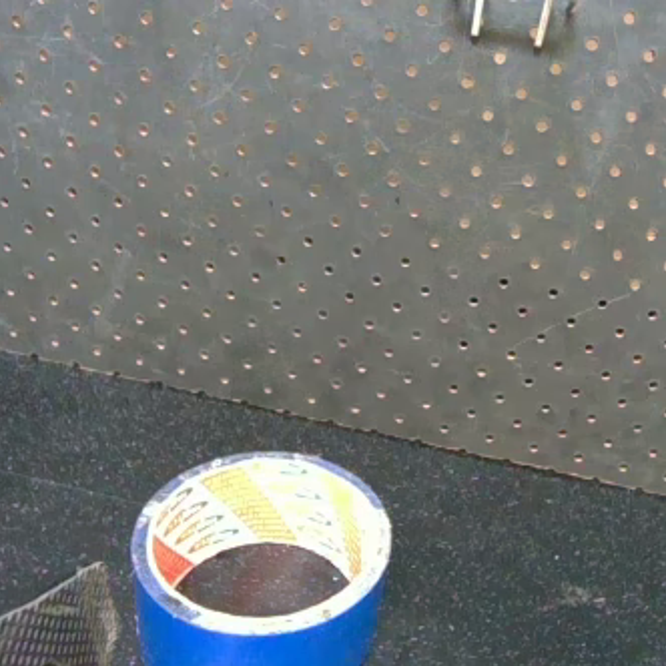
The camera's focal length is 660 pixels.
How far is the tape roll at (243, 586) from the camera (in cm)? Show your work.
Actual size: about 8.0 cm
Opposite edges: (137, 586), (382, 586)
Size in the image = 382 - 137 = 245 px
Distance = focal length * actual size / size in the image = 660 * 8.0 / 245 = 21.6 cm
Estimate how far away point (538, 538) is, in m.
0.33
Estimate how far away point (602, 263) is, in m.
0.32
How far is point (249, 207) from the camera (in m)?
0.34
